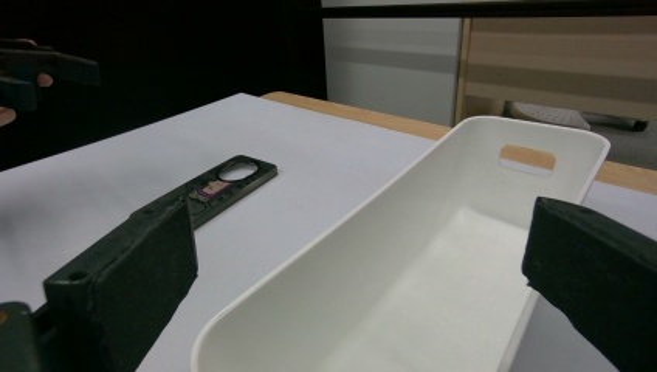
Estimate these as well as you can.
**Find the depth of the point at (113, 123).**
103.7 cm, roughly.

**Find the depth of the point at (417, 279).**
25.8 cm, roughly.

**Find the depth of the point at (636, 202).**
31.4 cm, roughly.

